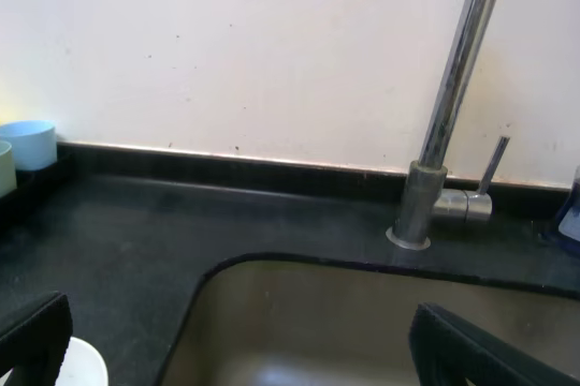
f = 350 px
### Suppose you trimmed away the left half of the picture. Would most of the faucet remain? Return JSON.
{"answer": "yes"}

### Suppose a grasp at the current spot misses the faucet. Seen from the camera, which side of the empty grasp is the faucet on, right or left? Return JSON.
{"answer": "right"}

